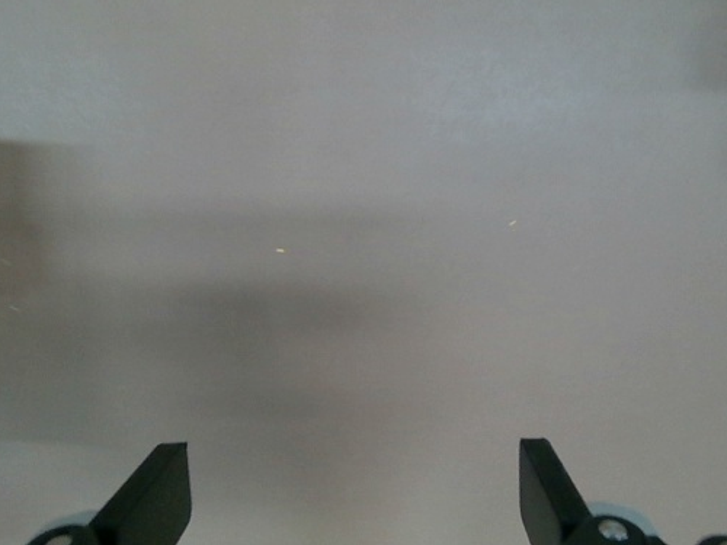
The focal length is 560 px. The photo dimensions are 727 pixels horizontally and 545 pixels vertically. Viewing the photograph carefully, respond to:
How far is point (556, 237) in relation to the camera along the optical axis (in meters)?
0.575

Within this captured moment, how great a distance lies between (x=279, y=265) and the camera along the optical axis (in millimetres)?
614

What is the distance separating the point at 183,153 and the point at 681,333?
1.840 ft

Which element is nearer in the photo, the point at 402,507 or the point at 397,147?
the point at 397,147

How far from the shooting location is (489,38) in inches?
21.16

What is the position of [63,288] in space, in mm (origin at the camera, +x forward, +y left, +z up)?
(646, 336, -17)

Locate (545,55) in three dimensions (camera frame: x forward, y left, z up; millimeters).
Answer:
(535, -180, 214)

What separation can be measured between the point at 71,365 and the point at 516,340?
19.94 inches

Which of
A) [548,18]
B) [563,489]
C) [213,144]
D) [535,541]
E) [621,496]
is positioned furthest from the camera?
[621,496]

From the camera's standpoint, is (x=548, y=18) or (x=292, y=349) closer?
(x=548, y=18)

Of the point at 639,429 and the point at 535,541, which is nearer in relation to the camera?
the point at 535,541

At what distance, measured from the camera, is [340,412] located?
64.6cm

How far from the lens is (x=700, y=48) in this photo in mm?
518

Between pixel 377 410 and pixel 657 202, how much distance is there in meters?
0.373

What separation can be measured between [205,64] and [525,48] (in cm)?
32.3

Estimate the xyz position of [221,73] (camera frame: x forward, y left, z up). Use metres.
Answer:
(0.573, 0.145, 0.204)

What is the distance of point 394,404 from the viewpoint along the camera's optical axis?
2.089ft

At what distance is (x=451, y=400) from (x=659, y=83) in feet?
1.291

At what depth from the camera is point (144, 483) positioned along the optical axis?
13.6 cm

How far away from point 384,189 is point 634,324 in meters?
0.302

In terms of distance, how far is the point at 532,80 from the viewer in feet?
1.778

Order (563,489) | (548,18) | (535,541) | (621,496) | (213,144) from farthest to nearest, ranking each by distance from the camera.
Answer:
(621,496) > (213,144) > (548,18) > (535,541) > (563,489)

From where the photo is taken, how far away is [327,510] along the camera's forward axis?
67.7 centimetres
